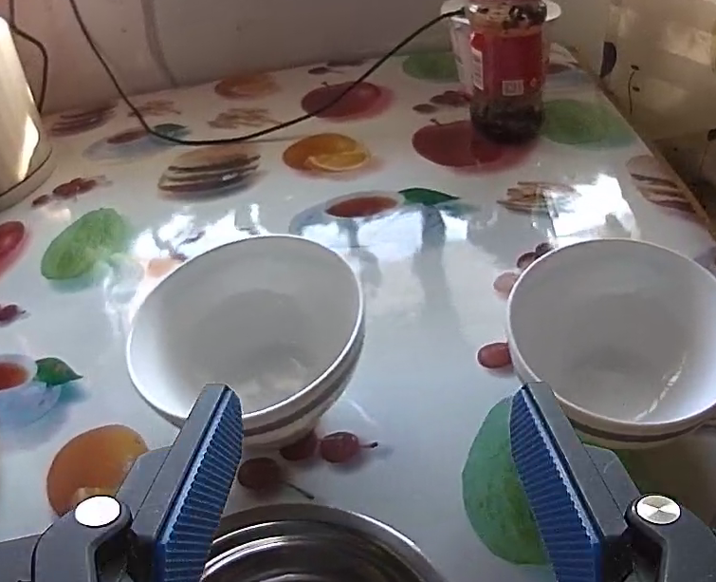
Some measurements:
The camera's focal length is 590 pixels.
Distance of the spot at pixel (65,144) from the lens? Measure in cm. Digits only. 60.6
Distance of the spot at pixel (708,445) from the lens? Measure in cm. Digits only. 24.5
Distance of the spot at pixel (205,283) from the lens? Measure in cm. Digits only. 29.2
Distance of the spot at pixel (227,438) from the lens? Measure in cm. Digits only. 10.8
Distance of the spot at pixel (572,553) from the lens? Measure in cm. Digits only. 7.2
